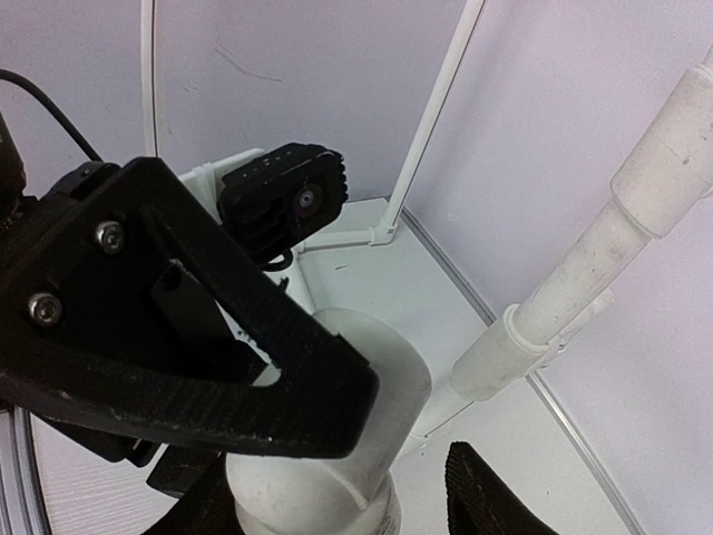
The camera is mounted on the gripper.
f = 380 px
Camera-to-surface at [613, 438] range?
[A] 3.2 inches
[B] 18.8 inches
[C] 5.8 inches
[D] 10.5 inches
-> [B] 18.8 inches
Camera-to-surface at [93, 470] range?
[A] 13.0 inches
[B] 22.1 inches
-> [A] 13.0 inches
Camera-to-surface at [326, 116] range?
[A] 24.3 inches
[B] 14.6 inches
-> [A] 24.3 inches
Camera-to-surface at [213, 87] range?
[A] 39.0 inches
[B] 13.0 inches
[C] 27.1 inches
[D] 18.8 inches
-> [D] 18.8 inches
